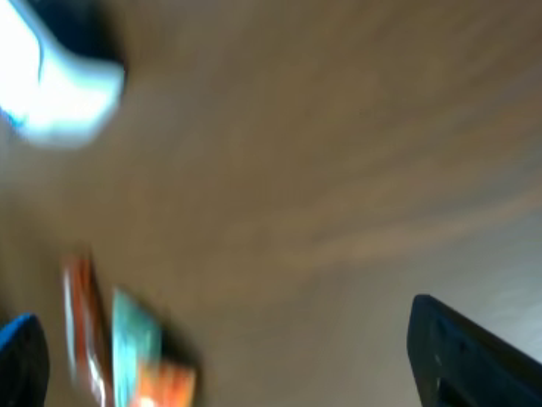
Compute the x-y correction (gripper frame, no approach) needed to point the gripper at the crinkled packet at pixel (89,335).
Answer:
left: 126 millimeters, then down: 275 millimeters
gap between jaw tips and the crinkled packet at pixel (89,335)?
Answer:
418 millimeters
